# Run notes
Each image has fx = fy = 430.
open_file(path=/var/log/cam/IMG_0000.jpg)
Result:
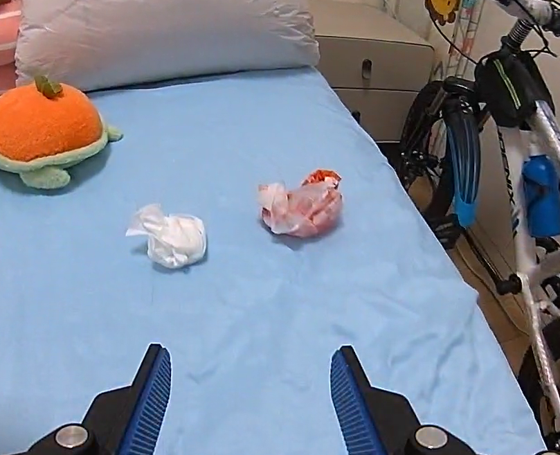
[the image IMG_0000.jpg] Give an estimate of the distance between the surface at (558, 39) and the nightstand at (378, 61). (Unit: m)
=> 0.497 m
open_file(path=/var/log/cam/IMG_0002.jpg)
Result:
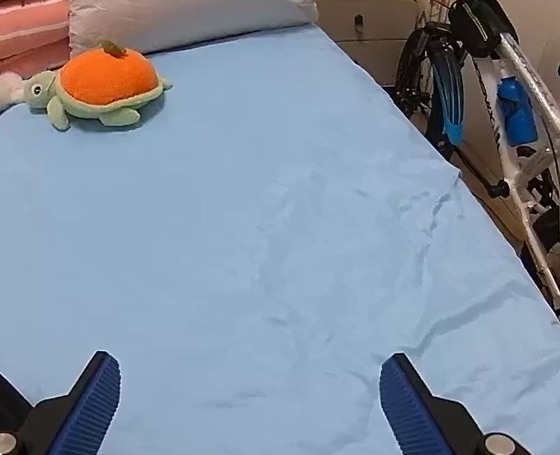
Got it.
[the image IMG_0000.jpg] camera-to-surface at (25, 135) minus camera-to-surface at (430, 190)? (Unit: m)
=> -0.672 m
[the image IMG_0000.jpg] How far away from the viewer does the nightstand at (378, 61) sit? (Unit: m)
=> 1.090 m
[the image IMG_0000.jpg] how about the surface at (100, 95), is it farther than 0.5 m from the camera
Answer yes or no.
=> yes
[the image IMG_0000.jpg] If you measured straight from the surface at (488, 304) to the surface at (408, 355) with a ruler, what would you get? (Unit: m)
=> 0.822 m
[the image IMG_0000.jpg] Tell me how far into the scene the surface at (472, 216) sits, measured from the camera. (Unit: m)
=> 0.822 m
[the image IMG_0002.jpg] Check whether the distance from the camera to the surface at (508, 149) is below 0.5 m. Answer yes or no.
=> no
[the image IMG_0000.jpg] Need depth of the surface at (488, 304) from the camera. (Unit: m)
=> 1.042 m
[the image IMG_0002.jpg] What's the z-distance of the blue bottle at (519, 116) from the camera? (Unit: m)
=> 0.788 m
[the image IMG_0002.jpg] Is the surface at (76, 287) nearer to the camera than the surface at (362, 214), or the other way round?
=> the surface at (76, 287)
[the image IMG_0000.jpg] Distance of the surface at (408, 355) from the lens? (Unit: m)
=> 0.359 m
